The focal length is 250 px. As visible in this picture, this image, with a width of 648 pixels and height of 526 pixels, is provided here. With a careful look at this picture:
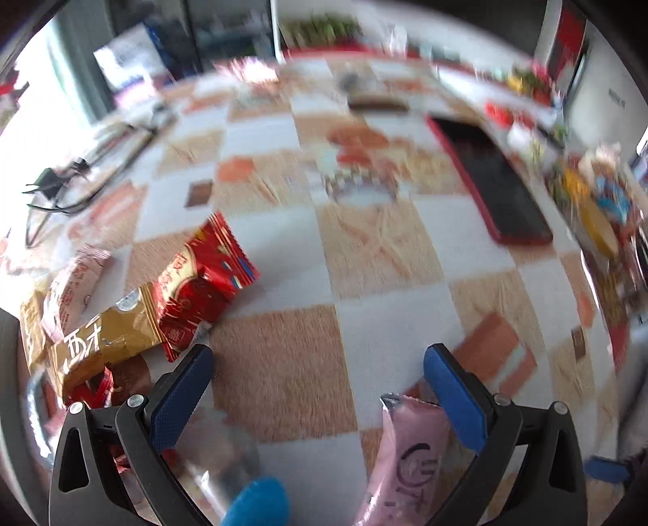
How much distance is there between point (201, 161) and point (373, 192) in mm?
138

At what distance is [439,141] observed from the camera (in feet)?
0.61

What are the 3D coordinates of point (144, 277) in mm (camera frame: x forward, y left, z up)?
(127, 108, -1)

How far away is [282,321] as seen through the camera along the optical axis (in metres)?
0.12

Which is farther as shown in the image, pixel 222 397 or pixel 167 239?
pixel 167 239

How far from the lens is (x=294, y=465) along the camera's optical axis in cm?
8.8

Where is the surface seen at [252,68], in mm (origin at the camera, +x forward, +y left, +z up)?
(244, 90, 283)

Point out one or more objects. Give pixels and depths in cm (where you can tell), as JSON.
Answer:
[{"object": "gold packet", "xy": [101, 344]}, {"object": "pale pink packet", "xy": [73, 287]}, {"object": "pink snack packet", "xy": [409, 457], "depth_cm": 7.7}, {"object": "red packet", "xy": [206, 278], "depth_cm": 10.0}, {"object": "red-cased phone", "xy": [491, 182], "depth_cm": 15.5}]

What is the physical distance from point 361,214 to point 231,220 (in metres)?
0.08

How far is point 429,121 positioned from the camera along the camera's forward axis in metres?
0.19

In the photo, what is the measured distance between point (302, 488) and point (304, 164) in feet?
0.64

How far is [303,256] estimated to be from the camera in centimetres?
13.3

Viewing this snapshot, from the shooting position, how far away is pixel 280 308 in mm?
121

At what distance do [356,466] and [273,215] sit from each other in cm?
14.2

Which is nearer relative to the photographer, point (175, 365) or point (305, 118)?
point (175, 365)

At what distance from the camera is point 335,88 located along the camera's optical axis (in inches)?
8.93

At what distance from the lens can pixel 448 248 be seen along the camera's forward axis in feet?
0.45

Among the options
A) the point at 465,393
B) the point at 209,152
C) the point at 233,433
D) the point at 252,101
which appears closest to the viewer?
the point at 465,393
